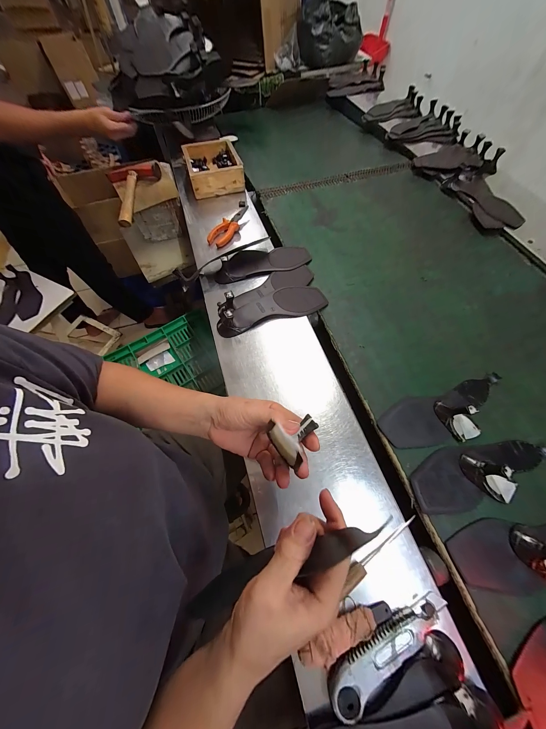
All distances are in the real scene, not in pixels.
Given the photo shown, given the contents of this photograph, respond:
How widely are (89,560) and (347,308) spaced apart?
1.771ft

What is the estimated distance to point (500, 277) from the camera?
0.577 metres

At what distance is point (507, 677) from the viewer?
0.272 meters

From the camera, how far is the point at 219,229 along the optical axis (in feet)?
2.034

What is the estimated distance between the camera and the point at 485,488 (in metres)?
0.360

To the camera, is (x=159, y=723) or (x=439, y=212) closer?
(x=159, y=723)

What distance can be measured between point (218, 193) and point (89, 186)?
3.032ft

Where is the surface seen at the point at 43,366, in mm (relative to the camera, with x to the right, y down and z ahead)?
(-214, 2, 219)

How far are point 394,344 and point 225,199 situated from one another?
65.0cm

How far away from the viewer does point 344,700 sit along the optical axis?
0.805 feet

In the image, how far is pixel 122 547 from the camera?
7.45 inches

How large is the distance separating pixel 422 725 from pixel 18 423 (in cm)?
47.0

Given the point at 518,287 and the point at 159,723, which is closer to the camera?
the point at 159,723

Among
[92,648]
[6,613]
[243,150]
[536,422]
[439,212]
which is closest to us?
[6,613]

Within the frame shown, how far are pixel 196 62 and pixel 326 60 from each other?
0.786 m

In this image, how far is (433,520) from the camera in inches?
13.69

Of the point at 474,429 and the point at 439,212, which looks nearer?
the point at 474,429

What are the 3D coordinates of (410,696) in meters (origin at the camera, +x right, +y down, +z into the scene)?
(0.148, 0.355, 0.252)

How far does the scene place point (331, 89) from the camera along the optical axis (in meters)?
1.131

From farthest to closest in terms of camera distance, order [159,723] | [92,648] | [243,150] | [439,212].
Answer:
1. [243,150]
2. [439,212]
3. [159,723]
4. [92,648]

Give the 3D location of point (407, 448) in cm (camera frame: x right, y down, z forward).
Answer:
(22.5, 14.0, 39.3)

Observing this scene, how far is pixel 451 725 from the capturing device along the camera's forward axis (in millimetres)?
237

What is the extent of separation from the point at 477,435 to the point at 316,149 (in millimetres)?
1320
